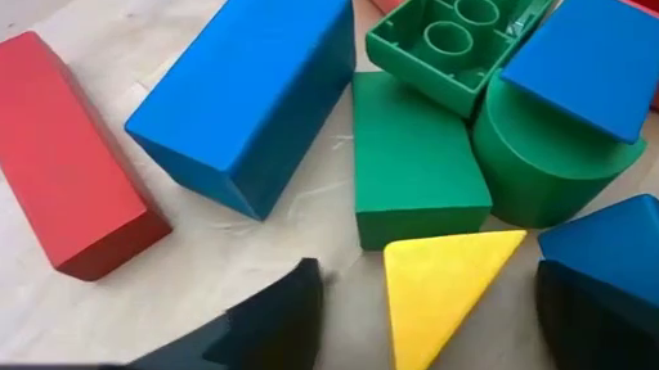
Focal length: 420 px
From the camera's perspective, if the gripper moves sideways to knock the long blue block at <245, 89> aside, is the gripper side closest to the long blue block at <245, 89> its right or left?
left

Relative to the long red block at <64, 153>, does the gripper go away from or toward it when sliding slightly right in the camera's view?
away from

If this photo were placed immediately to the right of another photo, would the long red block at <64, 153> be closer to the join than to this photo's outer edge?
yes

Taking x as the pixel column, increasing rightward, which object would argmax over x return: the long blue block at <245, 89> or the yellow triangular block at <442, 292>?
the yellow triangular block

